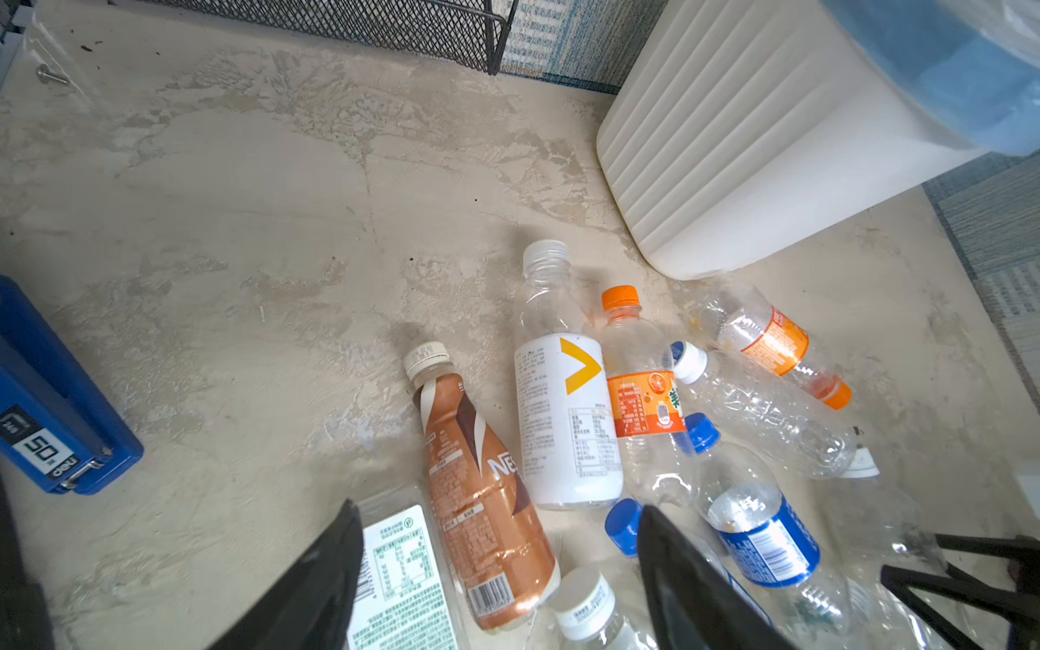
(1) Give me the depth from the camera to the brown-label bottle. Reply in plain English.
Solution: Approximately 0.217 meters.
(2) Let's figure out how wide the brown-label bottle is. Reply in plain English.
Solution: I'd put it at 0.056 meters.
